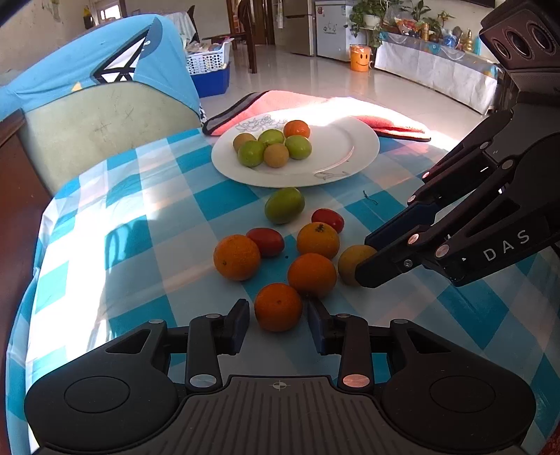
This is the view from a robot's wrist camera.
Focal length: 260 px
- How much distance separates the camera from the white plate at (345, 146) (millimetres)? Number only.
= 298
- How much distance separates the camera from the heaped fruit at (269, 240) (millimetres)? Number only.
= 195
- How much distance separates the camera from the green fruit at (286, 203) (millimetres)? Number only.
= 214
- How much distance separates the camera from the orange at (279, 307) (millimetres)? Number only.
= 145
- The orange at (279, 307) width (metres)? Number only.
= 0.028
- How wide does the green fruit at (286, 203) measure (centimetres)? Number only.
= 3.5
